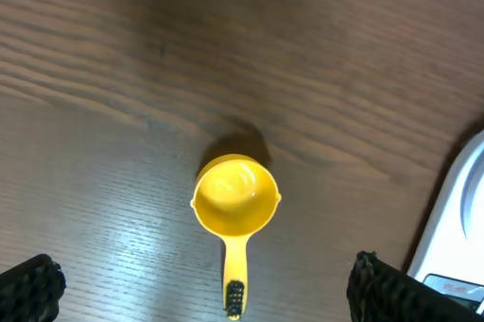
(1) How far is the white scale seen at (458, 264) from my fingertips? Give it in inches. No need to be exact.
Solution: 11
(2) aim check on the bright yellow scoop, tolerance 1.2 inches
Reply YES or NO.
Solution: NO
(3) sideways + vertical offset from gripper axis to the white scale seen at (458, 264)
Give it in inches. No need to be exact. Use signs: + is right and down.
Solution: 9, 5
